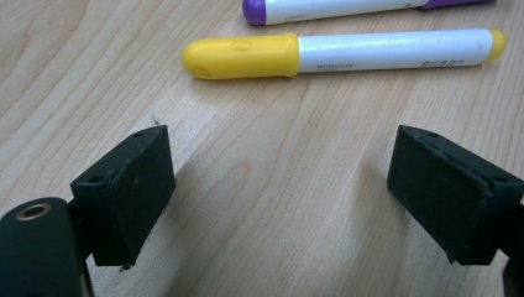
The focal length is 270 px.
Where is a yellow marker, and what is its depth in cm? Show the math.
Location: (286, 55)
Opposite edges: (182, 59), (504, 46)
Span in the image = sqrt((504 - 182)^2 + (59 - 46)^2) = 322 px
Real span ≈ 13.3 cm
Distance from the camera = focal length * real span / span in the image = 270 * 13.3 / 322 = 11.2 cm
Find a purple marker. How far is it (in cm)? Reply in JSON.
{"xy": [265, 11], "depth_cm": 12.1}
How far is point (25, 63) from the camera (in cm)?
12.1
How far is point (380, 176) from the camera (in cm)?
10.0
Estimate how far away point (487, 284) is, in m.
0.085
